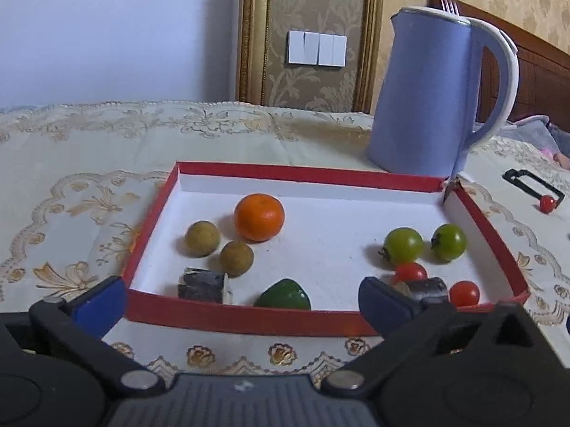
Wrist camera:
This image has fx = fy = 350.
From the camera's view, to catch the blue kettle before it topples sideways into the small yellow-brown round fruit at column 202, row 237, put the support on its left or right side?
left
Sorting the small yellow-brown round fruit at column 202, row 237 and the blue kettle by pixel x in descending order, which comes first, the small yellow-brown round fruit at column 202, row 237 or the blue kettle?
the blue kettle
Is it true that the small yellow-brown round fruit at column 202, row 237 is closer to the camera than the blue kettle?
yes
